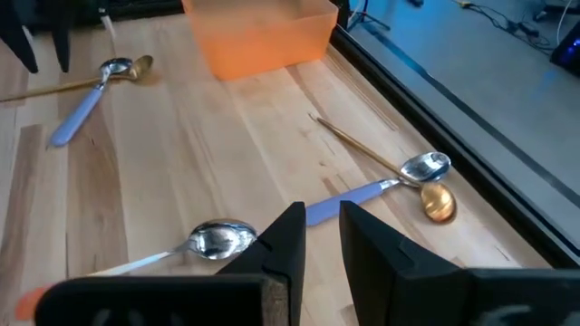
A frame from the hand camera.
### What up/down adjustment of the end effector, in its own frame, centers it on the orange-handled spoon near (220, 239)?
down 87 mm

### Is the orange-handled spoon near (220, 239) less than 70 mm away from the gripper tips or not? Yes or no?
no

